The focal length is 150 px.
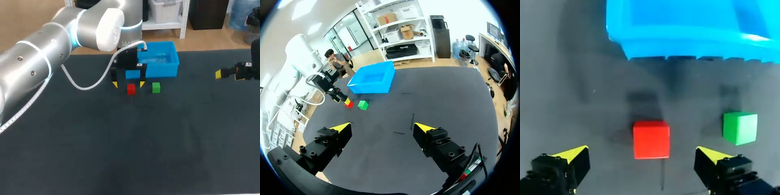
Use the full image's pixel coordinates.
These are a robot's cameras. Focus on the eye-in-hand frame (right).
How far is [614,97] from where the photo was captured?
0.144 metres

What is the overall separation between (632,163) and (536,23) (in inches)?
8.81

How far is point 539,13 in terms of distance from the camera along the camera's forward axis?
14.0 centimetres

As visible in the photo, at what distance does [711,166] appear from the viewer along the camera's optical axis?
76 millimetres

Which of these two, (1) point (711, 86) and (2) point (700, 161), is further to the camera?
(1) point (711, 86)

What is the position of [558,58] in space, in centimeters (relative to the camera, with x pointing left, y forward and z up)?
(10.4, 14.1, 4.5)

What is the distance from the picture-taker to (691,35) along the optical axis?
0.077 metres

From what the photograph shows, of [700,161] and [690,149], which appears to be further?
[690,149]

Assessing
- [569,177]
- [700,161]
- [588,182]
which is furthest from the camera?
[588,182]

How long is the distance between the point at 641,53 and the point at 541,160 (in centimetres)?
11.4

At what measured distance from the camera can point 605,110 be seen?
0.143 m

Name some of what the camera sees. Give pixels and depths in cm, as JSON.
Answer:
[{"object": "blue plastic box", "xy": [705, 46], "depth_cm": 10.8}]

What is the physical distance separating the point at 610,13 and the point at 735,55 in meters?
0.130

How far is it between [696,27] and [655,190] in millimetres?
165

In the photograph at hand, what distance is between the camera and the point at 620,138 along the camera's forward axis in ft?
0.472

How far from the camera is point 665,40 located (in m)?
0.080

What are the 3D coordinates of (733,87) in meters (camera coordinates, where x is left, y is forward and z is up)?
(-0.097, 0.151, 0.011)

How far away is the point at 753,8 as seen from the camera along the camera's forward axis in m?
0.152
